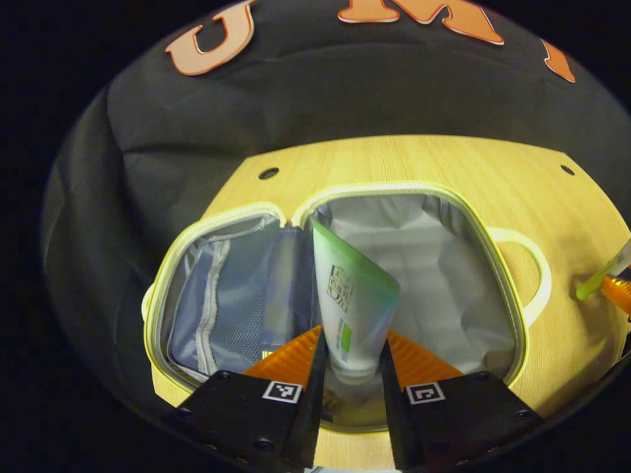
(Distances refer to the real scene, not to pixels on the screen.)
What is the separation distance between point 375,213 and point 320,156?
12.35 inches

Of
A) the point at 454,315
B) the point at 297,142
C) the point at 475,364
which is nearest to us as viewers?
the point at 475,364

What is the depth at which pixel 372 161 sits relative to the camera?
1.476 feet

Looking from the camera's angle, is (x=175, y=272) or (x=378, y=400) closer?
(x=378, y=400)

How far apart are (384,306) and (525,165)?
59.7 centimetres

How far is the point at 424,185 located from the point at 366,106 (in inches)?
13.24

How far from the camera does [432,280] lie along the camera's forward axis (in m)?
0.223

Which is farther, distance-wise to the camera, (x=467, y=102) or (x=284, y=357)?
(x=467, y=102)

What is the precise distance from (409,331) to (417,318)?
0.065 feet

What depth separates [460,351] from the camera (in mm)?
151

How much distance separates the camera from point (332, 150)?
1.728ft

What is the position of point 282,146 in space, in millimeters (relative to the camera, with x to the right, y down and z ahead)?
(-112, -310, 591)

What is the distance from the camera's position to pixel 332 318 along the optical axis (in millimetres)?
100

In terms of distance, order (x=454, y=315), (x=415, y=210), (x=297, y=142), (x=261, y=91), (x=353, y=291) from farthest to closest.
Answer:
(x=297, y=142) > (x=261, y=91) > (x=415, y=210) > (x=454, y=315) > (x=353, y=291)

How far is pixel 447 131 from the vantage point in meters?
0.420

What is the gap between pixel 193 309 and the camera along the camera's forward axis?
26.9 centimetres

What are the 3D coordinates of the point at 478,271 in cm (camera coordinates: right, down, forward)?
(18.4, 4.6, 18.5)

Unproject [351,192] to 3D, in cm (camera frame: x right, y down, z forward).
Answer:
(4.9, -7.0, 28.3)

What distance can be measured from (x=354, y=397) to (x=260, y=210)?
1.003 feet

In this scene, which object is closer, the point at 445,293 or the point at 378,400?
the point at 378,400

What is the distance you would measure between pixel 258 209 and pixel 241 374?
0.916 ft

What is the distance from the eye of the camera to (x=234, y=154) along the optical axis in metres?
0.628

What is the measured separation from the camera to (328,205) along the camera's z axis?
30.1 centimetres
